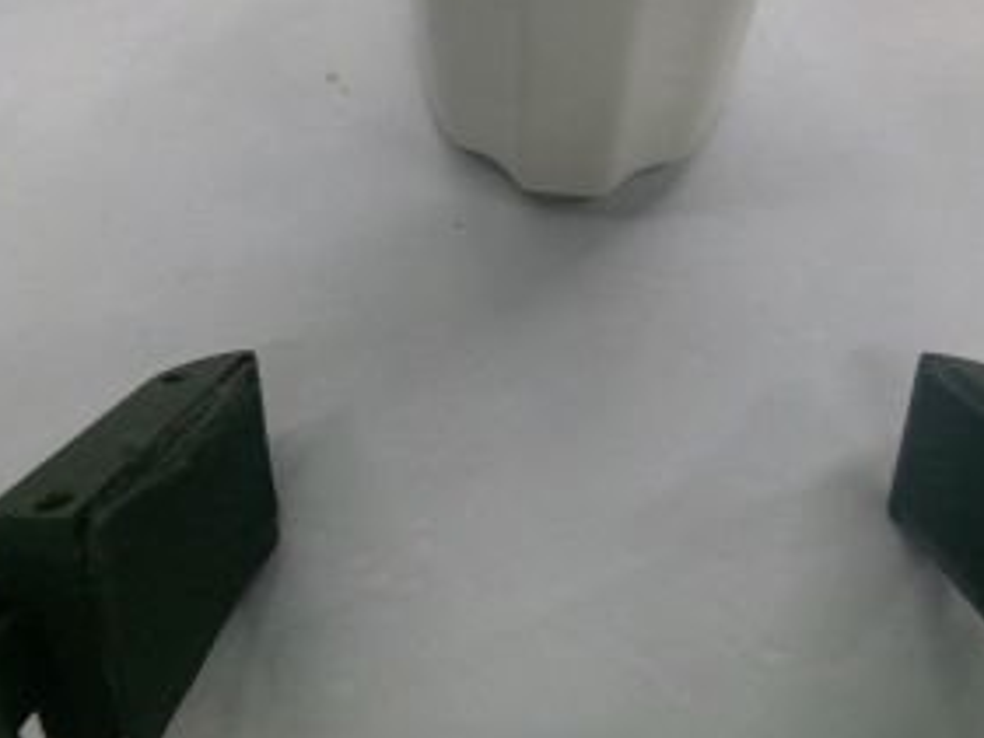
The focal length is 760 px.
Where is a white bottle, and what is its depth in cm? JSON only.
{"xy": [579, 71], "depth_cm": 9.9}
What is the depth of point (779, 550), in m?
0.101
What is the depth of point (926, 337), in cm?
11.4
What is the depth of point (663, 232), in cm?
12.1
